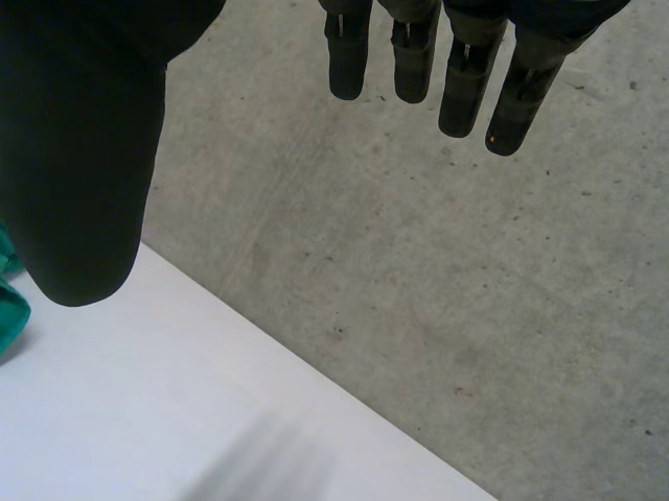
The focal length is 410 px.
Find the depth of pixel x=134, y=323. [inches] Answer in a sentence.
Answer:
Pixel x=134, y=323 sits 20.4 inches from the camera.
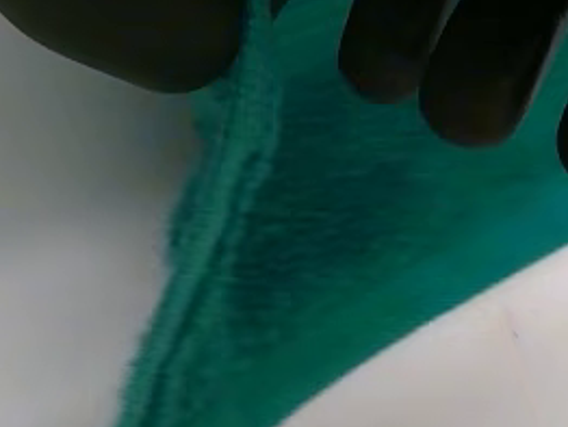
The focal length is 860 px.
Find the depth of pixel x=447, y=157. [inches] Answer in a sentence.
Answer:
Pixel x=447, y=157 sits 8.7 inches from the camera.
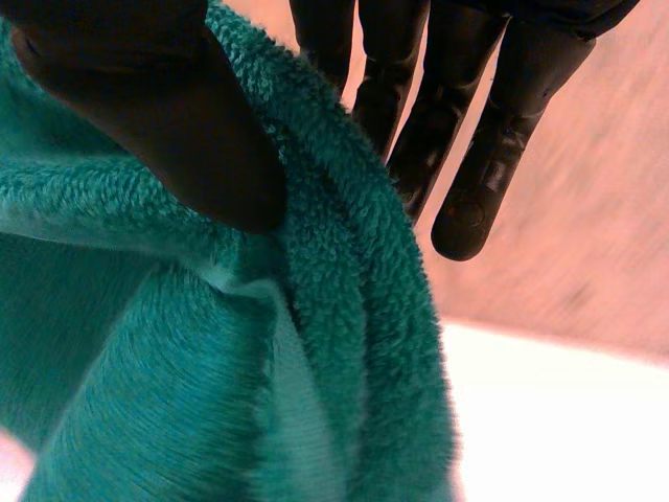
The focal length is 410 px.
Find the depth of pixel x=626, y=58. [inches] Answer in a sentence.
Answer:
Pixel x=626, y=58 sits 19.4 inches from the camera.
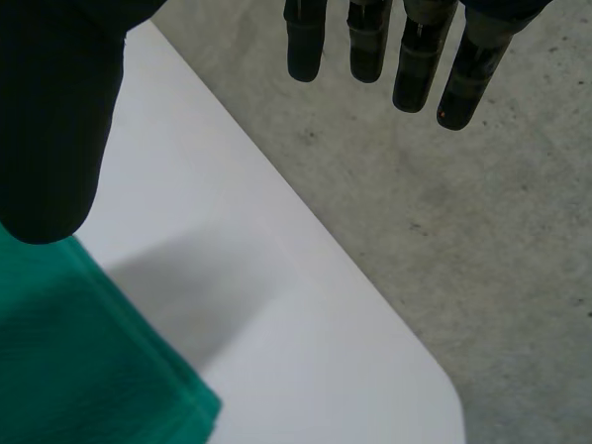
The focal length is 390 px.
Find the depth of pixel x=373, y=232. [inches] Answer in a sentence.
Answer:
Pixel x=373, y=232 sits 23.2 inches from the camera.
